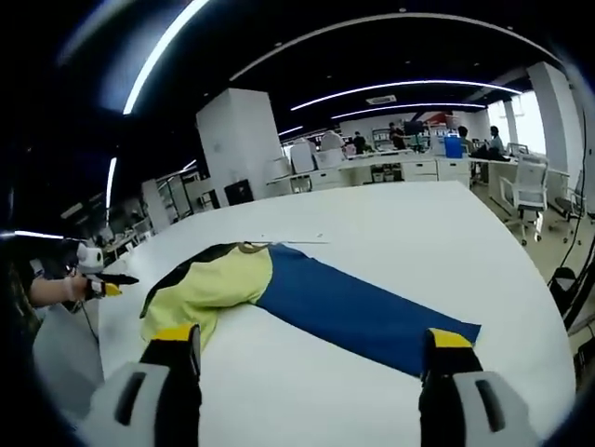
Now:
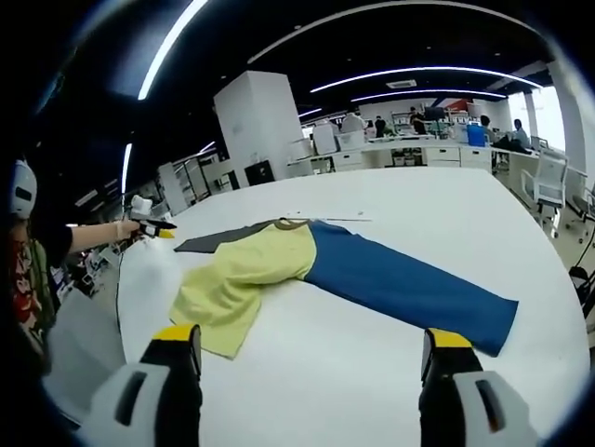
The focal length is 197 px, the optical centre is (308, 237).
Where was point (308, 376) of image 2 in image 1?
[248, 395]
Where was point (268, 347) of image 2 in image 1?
[217, 366]
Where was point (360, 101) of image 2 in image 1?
[340, 118]
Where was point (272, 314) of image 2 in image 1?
[225, 336]
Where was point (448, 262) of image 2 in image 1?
[403, 284]
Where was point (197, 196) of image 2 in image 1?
[179, 215]
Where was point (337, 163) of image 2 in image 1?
[314, 182]
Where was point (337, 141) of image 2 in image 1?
[315, 159]
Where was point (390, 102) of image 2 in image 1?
[370, 119]
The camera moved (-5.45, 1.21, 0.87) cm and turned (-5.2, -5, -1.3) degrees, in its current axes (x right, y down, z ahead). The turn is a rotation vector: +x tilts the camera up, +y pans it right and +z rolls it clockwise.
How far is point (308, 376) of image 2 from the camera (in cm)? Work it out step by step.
Same point in image 1: (248, 395)
Lens distortion: too large to triangulate
Estimated depth ~ 16.6 cm
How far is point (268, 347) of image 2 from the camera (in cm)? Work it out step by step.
Same point in image 1: (217, 366)
Lens distortion: too large to triangulate
Estimated depth ~ 21.0 cm
